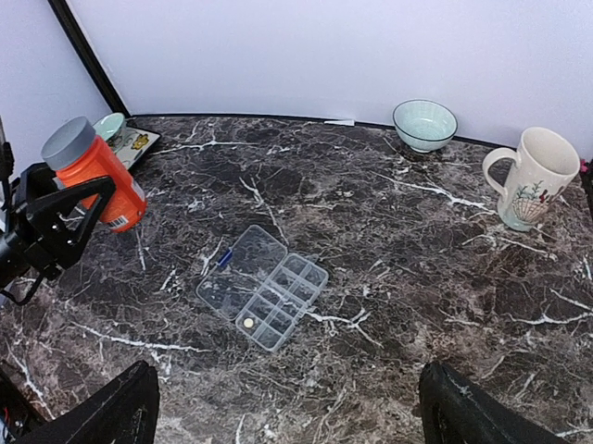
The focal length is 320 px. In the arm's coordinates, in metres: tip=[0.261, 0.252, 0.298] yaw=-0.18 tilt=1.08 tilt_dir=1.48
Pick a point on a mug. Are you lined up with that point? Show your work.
Mug: pixel (525, 189)
Where the gripper would land, going straight down: (330, 410)
Gap right in the picture: about 0.284 m
Gap up in the picture: about 0.219 m
Picture right, in the arm's axes = (cos(yaw), sin(yaw)) = (cos(-0.18), sin(-0.18)) = (0.984, -0.179)
Picture up, in the arm's axes = (-sin(yaw), cos(yaw)) = (0.179, 0.984)
Move = gap right * picture right + gap up * picture up = 0.284 * (0.984, -0.179) + 0.219 * (0.179, 0.984) = (0.319, 0.165) m
New position = tip + move = (0.261, 0.252) + (0.319, 0.165) = (0.580, 0.417) m
Length of the move = sqrt(0.319^2 + 0.165^2) = 0.359 m
Lined up (within 0.02 m)? 0.359 >= 0.02, so no
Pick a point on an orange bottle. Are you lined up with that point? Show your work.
Orange bottle: pixel (77, 153)
Where the gripper would land, going straight down: (330, 410)
Gap right in the picture: about -0.168 m
Gap up in the picture: about 0.152 m
Picture right, in the arm's axes = (cos(yaw), sin(yaw)) = (cos(-0.18), sin(-0.18)) = (0.984, -0.179)
Picture up, in the arm's axes = (-sin(yaw), cos(yaw)) = (0.179, 0.984)
Move = gap right * picture right + gap up * picture up = -0.168 * (0.984, -0.179) + 0.152 * (0.179, 0.984) = (-0.138, 0.180) m
New position = tip + move = (0.261, 0.252) + (-0.138, 0.180) = (0.123, 0.432) m
Length of the move = sqrt((-0.138)^2 + 0.180^2) = 0.227 m
Lined up (within 0.02 m)? 0.227 >= 0.02, so no
